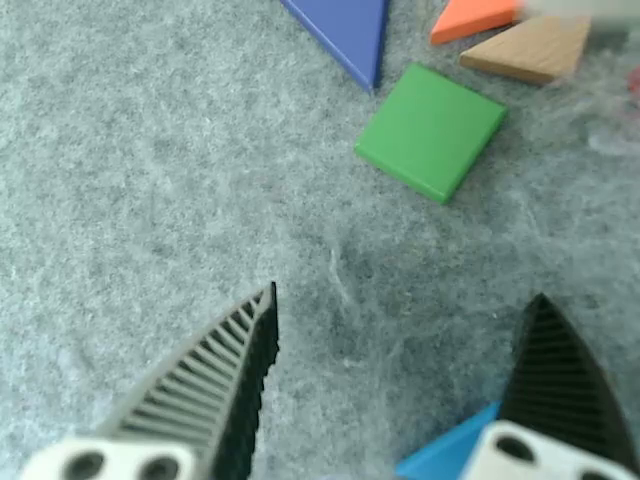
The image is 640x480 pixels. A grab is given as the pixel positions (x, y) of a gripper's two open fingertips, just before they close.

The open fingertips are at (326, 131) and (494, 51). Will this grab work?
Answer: No

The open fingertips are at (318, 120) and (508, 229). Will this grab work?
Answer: Yes

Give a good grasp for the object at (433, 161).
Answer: [[325, 107], [523, 210]]

